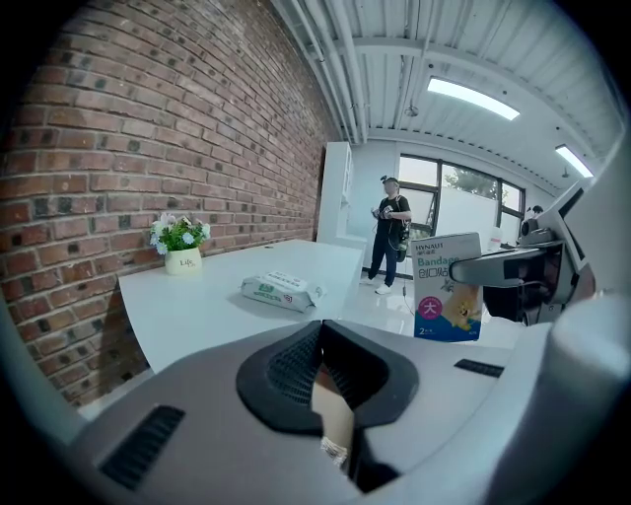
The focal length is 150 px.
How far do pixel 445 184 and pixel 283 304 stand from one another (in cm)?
376.6

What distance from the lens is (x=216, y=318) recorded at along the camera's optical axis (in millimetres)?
244

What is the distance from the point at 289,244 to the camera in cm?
109.9

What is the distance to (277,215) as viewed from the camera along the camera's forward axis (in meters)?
1.07

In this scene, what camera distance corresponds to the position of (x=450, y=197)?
7.909ft

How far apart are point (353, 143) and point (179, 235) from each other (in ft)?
10.66

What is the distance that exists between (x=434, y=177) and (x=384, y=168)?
114.9 centimetres

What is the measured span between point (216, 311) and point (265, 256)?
44.6 cm

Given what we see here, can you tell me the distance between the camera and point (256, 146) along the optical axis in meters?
0.71

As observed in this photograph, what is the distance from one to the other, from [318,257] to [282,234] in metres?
0.51

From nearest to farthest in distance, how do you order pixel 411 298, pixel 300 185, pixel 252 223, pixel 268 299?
pixel 268 299 → pixel 252 223 → pixel 300 185 → pixel 411 298

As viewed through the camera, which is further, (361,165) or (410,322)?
(361,165)

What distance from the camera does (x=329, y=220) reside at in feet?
5.79

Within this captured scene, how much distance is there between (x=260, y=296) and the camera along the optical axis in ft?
1.02

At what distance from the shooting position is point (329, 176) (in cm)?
166.5

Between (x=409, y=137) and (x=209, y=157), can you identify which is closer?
(x=209, y=157)

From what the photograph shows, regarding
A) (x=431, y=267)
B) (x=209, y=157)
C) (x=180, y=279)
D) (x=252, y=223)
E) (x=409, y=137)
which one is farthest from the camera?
(x=409, y=137)

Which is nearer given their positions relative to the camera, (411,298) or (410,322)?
(410,322)

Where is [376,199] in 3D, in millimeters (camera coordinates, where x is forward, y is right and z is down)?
(2709, 1132, -1007)

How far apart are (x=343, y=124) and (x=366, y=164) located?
0.92 metres

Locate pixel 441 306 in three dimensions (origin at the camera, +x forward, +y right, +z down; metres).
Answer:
(0.153, 0.158, 0.071)

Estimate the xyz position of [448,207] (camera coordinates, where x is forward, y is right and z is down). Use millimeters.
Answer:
(2456, 2714, -911)

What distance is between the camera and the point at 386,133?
2.34 m
